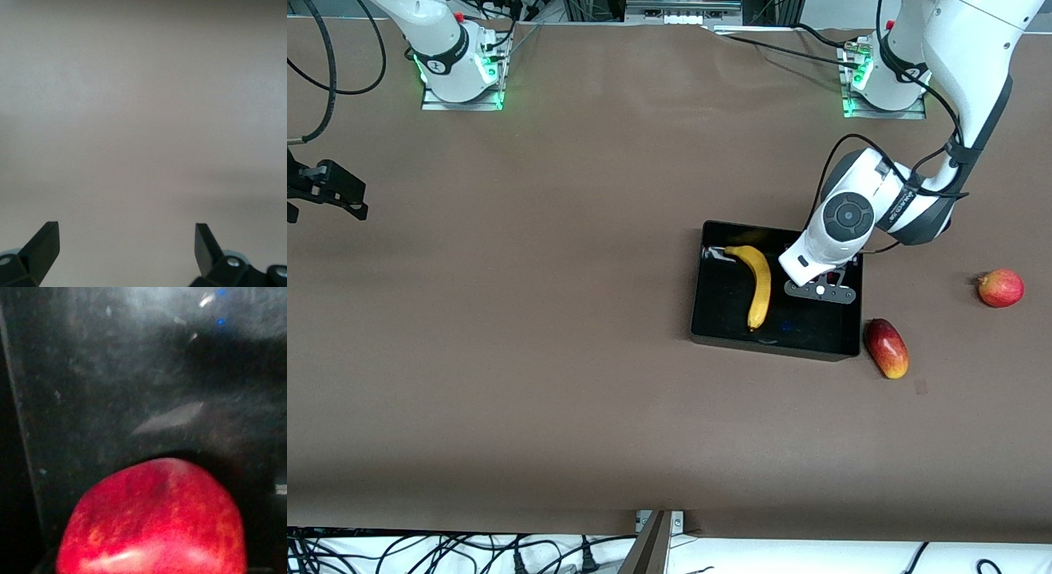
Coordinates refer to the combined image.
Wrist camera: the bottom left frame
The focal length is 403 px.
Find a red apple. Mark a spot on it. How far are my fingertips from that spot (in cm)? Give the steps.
Where the fingertips would meet: pixel (173, 560), depth ≈ 16.4 cm
Red apple: pixel (150, 554), depth ≈ 12.2 cm
Ahead = object depth - fingertip depth = 12.2 - 16.4 = -4.2 cm
Right of the fingertips ≈ -0.4 cm
Down from the fingertips ≈ -1.8 cm
Total distance = sqrt(ahead^2 + right^2 + down^2) = sqrt((-4.2)^2 + (-0.4)^2 + (-1.8)^2) = 4.6 cm
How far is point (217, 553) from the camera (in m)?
0.127
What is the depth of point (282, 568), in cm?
13.6
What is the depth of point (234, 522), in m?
0.148
